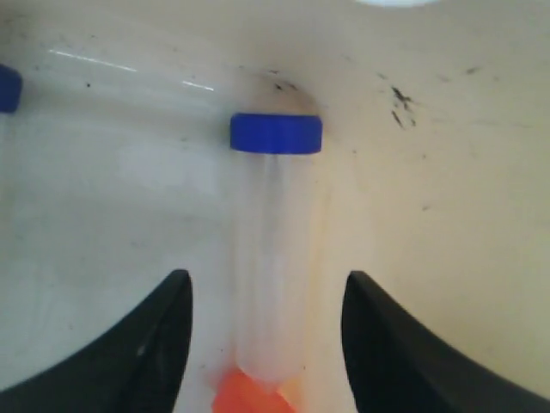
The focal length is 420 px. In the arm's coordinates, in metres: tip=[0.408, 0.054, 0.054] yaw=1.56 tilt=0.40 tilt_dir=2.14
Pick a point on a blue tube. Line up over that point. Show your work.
Blue tube: at (275, 215)
Going straight down, the gripper lands at: (224, 249)
Error right in the picture ≈ 0.021 m
Error up in the picture ≈ 0.012 m
Picture right, in the arm's axes = (cos(yaw), sin(yaw)) = (cos(1.56), sin(1.56)) = (0.011, 1.000)
Picture up, in the arm's axes = (-sin(yaw), cos(yaw)) = (-1.000, 0.011)
Move = error right · picture right + error up · picture up = 0.021 · (0.011, 1.000) + 0.012 · (-1.000, 0.011) = (-0.012, 0.021) m
Target = tip + move = (0.408, 0.054) + (-0.012, 0.021) = (0.396, 0.075) m
Length of the move = √((-0.012)² + 0.021²) = 0.024 m
Already lined up (within 0.02 m)? 0.024 ≥ 0.02, so no
